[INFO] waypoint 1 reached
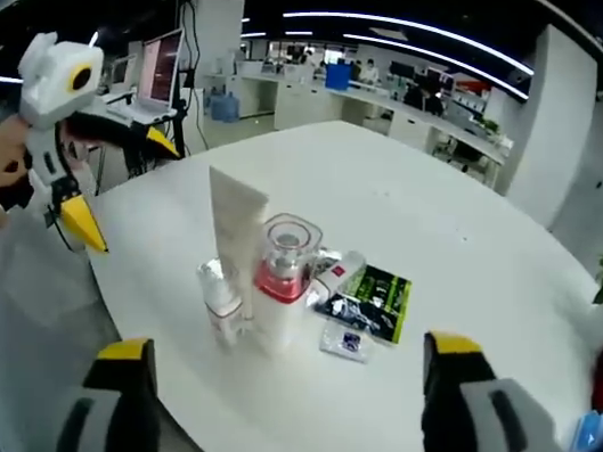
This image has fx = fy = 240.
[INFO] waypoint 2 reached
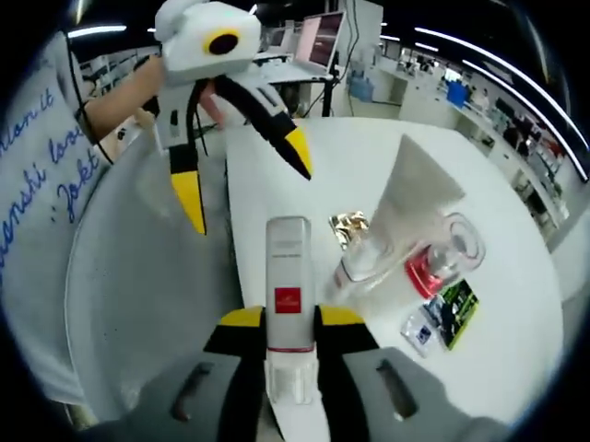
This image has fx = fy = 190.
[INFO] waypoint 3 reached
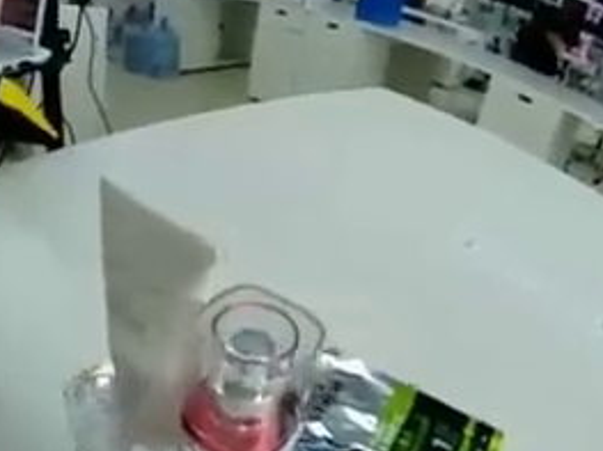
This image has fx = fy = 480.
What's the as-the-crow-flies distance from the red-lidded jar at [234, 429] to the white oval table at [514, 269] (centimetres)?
Roughly 48.2 cm

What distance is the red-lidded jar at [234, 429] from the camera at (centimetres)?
Roughly 15.0 cm

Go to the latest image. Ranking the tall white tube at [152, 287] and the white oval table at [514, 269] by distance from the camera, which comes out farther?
The white oval table

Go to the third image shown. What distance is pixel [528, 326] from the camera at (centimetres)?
Roughly 45.0 cm

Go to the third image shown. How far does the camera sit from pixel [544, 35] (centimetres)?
Roughly 317.8 cm

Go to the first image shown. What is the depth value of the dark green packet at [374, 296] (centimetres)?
Roughly 31.4 cm

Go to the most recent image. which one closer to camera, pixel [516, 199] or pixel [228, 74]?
Pixel [516, 199]

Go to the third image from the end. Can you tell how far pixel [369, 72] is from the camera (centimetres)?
Roughly 424.5 cm

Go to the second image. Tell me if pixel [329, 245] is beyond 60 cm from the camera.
No

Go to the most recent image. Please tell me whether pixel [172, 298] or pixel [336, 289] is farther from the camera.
Pixel [336, 289]

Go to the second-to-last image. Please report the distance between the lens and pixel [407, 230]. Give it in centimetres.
Roughly 12.4 cm

